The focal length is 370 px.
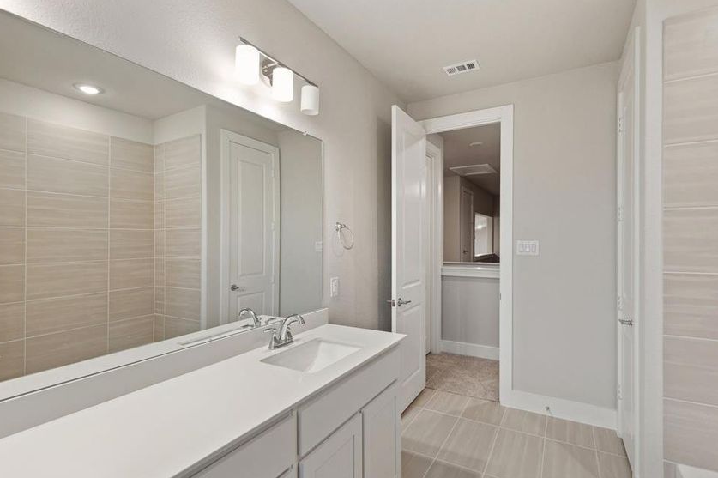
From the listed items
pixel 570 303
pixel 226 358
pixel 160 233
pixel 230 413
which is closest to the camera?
pixel 230 413

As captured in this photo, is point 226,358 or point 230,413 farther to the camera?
point 226,358

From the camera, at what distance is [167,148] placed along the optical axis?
1.35 meters

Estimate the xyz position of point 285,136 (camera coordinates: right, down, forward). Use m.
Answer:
(-0.38, -0.52, 1.92)

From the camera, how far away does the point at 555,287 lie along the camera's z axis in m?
2.70

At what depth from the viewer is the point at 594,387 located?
2.57 metres

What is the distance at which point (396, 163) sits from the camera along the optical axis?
8.55 ft

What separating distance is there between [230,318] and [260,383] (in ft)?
1.42

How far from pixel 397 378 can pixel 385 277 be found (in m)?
1.20

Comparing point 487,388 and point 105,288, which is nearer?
point 105,288

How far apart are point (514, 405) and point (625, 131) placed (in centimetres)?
205

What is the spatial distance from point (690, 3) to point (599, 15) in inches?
23.3

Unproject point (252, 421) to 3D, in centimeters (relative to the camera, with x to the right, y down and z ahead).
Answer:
(-29, 49, 100)

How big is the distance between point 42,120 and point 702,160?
234 centimetres

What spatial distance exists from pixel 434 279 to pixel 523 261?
1.35 m

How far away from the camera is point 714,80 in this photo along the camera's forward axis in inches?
58.7

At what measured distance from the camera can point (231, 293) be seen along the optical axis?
5.33 feet

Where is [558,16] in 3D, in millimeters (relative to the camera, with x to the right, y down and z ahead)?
(1121, -1245, 2073)

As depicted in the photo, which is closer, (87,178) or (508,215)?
(87,178)

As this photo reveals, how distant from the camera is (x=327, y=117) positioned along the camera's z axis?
7.43 ft

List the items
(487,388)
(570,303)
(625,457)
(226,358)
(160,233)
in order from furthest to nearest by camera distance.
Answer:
1. (487,388)
2. (570,303)
3. (625,457)
4. (226,358)
5. (160,233)

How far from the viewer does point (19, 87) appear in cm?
101

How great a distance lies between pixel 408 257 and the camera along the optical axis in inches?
111
